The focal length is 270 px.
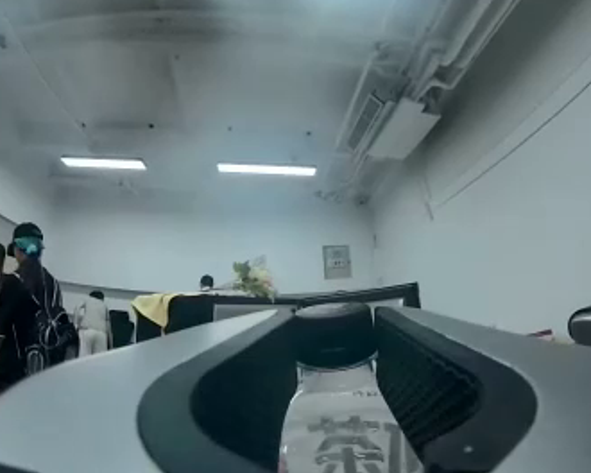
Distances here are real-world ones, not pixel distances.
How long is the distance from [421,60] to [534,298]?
2.218 meters

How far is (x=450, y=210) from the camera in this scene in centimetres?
264.5

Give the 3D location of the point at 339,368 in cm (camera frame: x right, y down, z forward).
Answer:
(1.6, 5.4, 10.8)

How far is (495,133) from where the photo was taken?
1.846 m

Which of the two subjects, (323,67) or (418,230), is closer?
(323,67)

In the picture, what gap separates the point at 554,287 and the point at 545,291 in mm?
88

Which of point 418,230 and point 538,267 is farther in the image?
point 418,230

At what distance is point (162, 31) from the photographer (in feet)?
6.603

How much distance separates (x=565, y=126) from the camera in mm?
1173

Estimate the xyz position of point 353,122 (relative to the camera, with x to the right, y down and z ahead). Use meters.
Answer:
(0.658, -1.317, 2.890)

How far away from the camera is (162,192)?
4.496m

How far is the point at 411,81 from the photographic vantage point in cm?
209.2

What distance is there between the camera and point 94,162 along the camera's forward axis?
302.7cm

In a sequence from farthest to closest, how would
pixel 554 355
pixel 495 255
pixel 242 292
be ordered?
1. pixel 495 255
2. pixel 242 292
3. pixel 554 355

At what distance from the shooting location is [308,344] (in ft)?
0.360

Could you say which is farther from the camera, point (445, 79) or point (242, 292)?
point (445, 79)

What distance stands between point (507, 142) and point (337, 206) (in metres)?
3.489

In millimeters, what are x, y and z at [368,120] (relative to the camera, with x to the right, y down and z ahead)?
(742, -1199, 2562)

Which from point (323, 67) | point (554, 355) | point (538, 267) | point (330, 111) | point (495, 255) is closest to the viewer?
point (554, 355)

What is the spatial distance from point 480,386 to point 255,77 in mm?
3184

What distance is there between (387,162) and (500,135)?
7.279 ft

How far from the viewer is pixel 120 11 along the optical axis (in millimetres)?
1728

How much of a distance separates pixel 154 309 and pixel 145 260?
13.278ft
